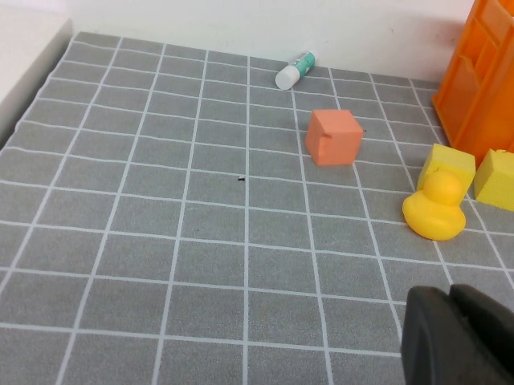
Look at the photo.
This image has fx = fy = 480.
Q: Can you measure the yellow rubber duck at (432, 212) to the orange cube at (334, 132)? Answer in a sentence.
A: Measured in 3D, the distance from the yellow rubber duck at (432, 212) to the orange cube at (334, 132) is 4 inches.
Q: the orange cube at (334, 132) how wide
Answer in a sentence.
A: From the image, the width of the orange cube at (334, 132) is estimated at 2 inches.
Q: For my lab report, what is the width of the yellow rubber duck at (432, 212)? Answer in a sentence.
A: The real-world width of the yellow rubber duck at (432, 212) is close to 2 inches.
